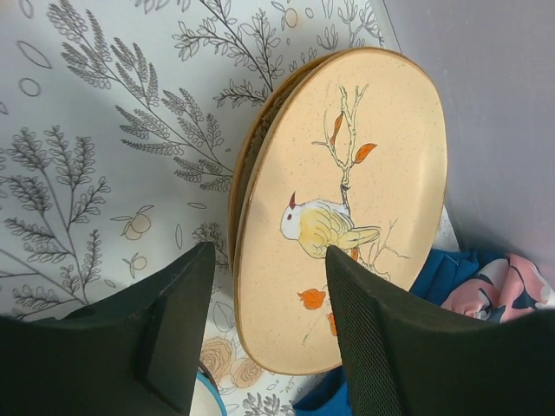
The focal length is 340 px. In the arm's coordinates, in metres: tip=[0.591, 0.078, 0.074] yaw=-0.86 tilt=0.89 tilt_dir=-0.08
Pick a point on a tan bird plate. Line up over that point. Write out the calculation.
Tan bird plate: at (348, 175)
Going straight down, the gripper lands at: (246, 242)
Error right in the image ≈ 0.083 m
Error up in the image ≈ 0.020 m
Image right, in the arm's axes = (cos(yaw), sin(yaw)) = (cos(-0.86), sin(-0.86)) = (0.652, -0.758)
Image up, in the arm's axes = (-sin(yaw), cos(yaw)) = (0.758, 0.652)
Move = error right × image right + error up × image up = 0.083 × (0.652, -0.758) + 0.020 × (0.758, 0.652) = (0.069, -0.050) m
Goal = tip + move = (0.591, 0.078) + (0.069, -0.050) = (0.660, 0.028) m
Distance to move = √(0.069² + (-0.050)²) = 0.085 m
Already lined up (within 0.02 m)? 0.085 ≥ 0.02, so no
